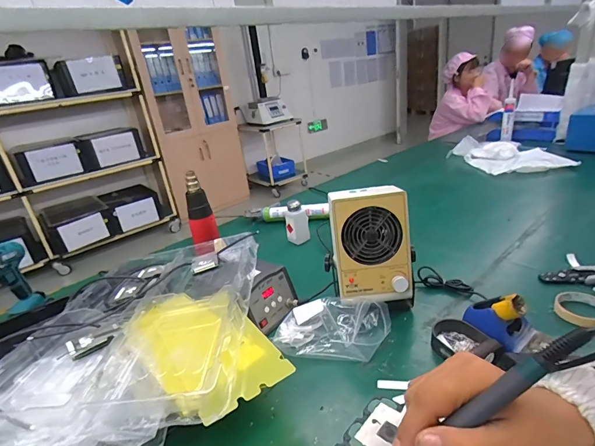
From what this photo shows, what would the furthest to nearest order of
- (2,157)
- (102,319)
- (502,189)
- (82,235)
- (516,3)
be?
1. (82,235)
2. (2,157)
3. (502,189)
4. (516,3)
5. (102,319)

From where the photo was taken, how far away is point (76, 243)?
236.8cm

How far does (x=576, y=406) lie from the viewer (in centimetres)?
25.1

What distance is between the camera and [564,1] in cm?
108.0

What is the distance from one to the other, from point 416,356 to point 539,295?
29.6 cm

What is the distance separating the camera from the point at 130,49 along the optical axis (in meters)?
2.255

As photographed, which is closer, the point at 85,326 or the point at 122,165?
the point at 85,326

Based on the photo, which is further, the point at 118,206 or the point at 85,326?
the point at 118,206

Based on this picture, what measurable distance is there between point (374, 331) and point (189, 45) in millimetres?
2530

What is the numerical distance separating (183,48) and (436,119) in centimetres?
179.5

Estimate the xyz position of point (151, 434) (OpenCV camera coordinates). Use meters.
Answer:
(-0.169, 0.246, 0.404)

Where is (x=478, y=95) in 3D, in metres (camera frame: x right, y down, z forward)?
(1.097, -0.773, 2.101)

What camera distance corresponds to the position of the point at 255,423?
516 mm

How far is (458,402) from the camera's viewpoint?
233mm

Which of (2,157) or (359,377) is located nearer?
(359,377)

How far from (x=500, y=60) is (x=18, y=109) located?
3040mm

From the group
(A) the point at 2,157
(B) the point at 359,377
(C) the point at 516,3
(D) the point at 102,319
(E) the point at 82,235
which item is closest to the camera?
(B) the point at 359,377

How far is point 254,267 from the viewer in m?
0.732

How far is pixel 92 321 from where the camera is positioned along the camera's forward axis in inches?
24.44

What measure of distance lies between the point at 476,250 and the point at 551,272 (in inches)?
6.61

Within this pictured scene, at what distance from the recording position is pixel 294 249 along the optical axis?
1.016 meters

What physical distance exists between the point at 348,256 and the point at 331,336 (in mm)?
149

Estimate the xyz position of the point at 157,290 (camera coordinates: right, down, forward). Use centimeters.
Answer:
(-26.3, 12.8, 65.4)
